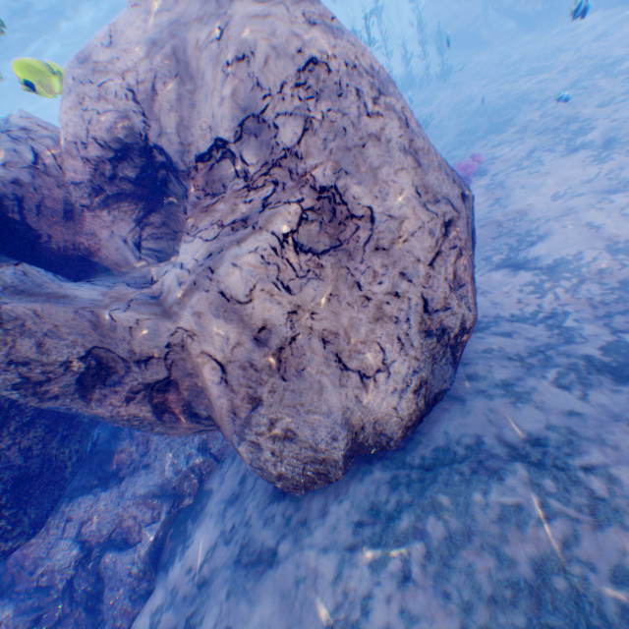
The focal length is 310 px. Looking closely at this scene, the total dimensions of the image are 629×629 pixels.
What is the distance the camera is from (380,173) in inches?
138

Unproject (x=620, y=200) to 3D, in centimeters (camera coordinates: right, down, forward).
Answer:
(692, -259, 711)

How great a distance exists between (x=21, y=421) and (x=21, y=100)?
1877 inches

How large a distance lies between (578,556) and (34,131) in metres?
7.77

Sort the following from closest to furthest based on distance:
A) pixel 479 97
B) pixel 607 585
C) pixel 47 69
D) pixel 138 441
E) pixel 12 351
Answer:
pixel 607 585 → pixel 12 351 → pixel 47 69 → pixel 138 441 → pixel 479 97

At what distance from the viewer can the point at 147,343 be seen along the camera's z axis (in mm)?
3699

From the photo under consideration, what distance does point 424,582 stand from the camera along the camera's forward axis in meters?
2.74

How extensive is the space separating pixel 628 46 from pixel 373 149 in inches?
666

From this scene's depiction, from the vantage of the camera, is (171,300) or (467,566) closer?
(467,566)

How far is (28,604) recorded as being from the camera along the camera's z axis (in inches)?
192

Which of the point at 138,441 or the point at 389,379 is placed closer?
the point at 389,379

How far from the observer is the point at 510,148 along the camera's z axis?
10758mm

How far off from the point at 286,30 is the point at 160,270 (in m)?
3.18

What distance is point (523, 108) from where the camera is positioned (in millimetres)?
12484

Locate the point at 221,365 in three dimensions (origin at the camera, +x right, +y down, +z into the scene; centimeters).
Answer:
(-106, 58, 360)

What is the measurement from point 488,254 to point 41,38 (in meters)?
33.8

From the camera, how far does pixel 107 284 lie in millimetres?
4188

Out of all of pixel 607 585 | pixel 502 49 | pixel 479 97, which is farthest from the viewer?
pixel 502 49

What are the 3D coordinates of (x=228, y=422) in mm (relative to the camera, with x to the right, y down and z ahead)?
(-1013, 1268, 3705)

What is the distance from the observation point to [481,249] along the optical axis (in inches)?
305

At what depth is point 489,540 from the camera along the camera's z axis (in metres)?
2.84

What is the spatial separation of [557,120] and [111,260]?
14.0 metres
